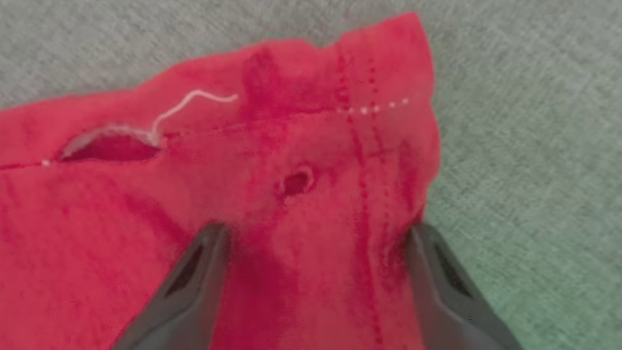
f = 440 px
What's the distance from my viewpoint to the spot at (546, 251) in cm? Roughly 10.0 cm
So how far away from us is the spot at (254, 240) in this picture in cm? Roughly 10.3 cm
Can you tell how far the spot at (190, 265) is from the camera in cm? Roughly 8.9 cm
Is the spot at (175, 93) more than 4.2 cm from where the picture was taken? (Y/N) Y
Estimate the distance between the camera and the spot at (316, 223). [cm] Roughly 10.3 cm
